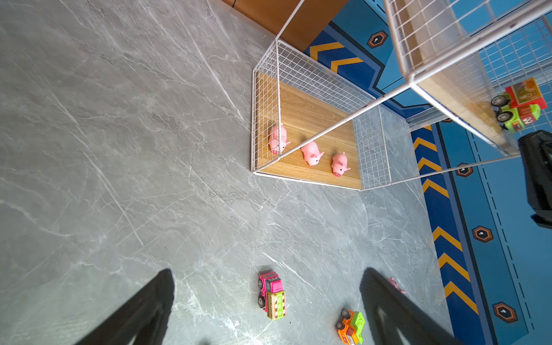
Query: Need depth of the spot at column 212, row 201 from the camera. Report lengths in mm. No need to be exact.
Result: 283 mm.
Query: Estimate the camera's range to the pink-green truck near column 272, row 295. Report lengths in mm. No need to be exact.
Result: 266 mm.
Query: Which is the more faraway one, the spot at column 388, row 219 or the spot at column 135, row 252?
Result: The spot at column 388, row 219.
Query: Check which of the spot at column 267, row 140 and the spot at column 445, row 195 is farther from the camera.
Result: The spot at column 445, row 195.
